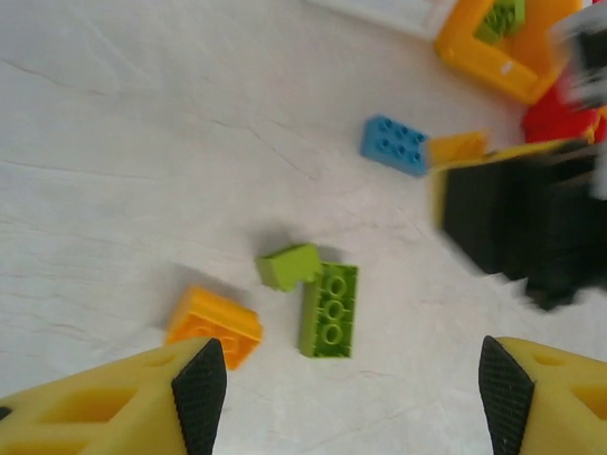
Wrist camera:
To keep the blue brick located at (394, 143) from colliding with the orange brick located at (214, 322), which sideways direction in the image should it not be moved, right or left? Left.
If the orange brick located at (214, 322) is towed to the left on screen, is it being pulled toward the blue brick located at (394, 143)? No.
Compared with the blue brick located at (394, 143), does the orange brick located at (214, 322) have more room between it and the photo's bottom edge? No.
